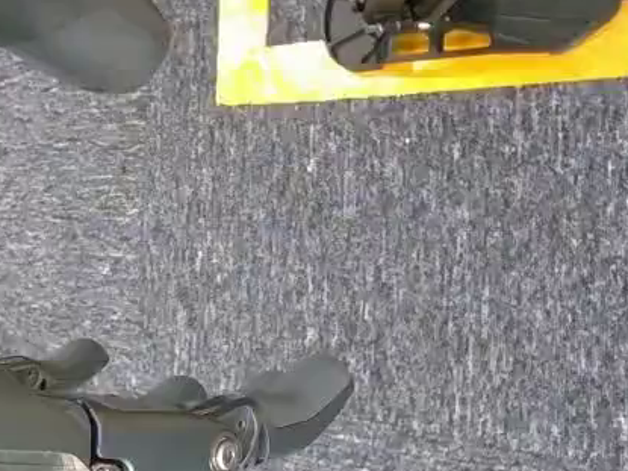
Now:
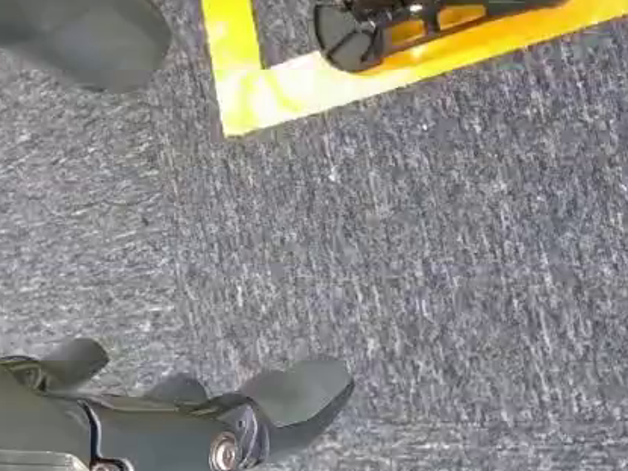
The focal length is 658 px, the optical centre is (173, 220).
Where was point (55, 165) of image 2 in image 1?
[45, 93]
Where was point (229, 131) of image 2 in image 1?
[221, 99]
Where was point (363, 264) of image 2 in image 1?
[320, 257]
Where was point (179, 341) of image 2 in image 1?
[133, 290]
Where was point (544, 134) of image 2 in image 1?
[515, 174]
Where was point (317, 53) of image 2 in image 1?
[321, 43]
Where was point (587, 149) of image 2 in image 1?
[551, 198]
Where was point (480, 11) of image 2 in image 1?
[485, 41]
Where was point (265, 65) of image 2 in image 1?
[269, 43]
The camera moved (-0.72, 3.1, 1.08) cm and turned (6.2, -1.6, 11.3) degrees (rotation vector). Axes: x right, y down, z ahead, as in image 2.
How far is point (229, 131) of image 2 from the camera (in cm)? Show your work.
Match in image 1: (221, 99)
Lens distortion: small
Corrected for the turn = (221, 99) rotated by (-6.2, 1.6, -11.3) degrees = (221, 162)
Parallax in y = 162 - 131 = 31 px
Pixels from centre = 162 - 220 = -58 px
Depth = (focal length * move down - pixels from centre * move ahead) / parallax = (658 * 3.1 - (-58) * 1.08) / 31 = (2039.8 - (-62.64)) / 31 = 2102.44 / 31 = 67.8 cm
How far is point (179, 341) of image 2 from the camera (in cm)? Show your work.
Match in image 1: (133, 290)
Lens distortion: small
Corrected for the turn = (133, 290) rotated by (-6.2, 1.6, -11.3) degrees = (173, 367)
Parallax in y = 367 - 341 = 26 px
Pixels from centre = 367 - 220 = 147 px
Depth = (focal length * move down - pixels from centre * move ahead) / parallax = (658 * 3.1 - 147 * 1.08) / 26 = (2039.8 - 158.76) / 26 = 1881.04 / 26 = 72.3 cm
